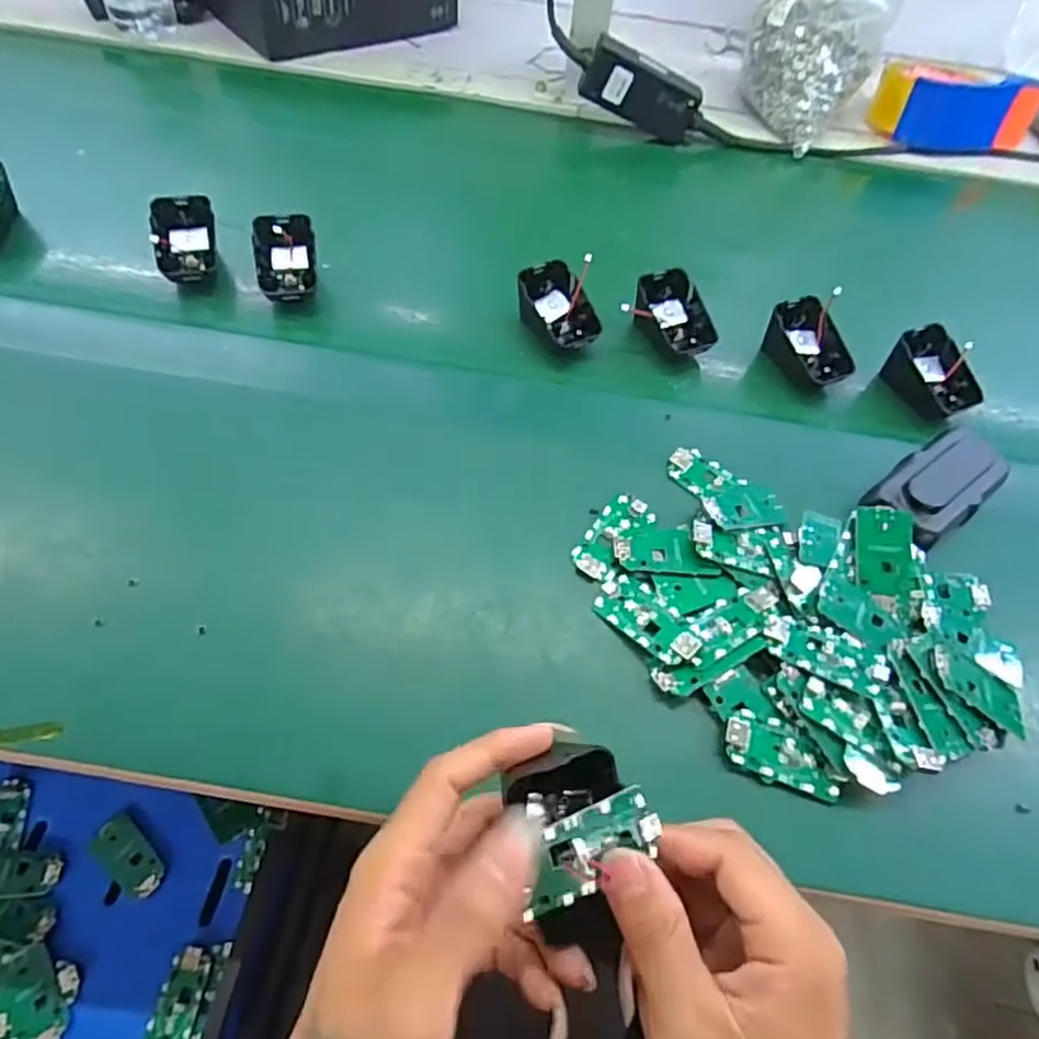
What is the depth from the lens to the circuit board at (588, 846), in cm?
24.9
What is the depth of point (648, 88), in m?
0.657
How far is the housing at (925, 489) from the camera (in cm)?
44.9
